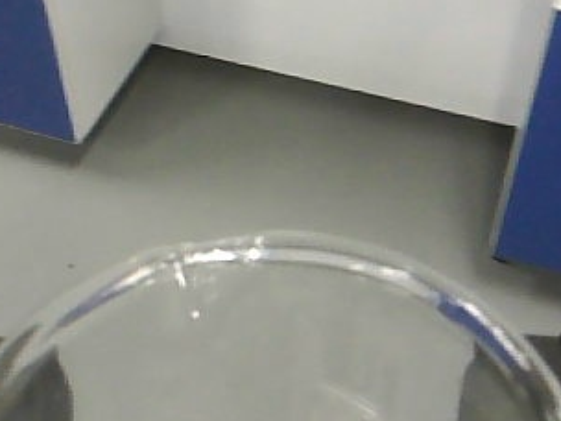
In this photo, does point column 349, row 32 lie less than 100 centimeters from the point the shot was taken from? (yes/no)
no
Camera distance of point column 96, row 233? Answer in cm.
141.6 centimeters
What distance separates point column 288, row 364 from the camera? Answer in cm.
12.3 centimeters
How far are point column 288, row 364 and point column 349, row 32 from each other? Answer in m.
1.443 meters
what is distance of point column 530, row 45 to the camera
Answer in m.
1.425 meters
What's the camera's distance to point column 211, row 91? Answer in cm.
164.6 centimeters
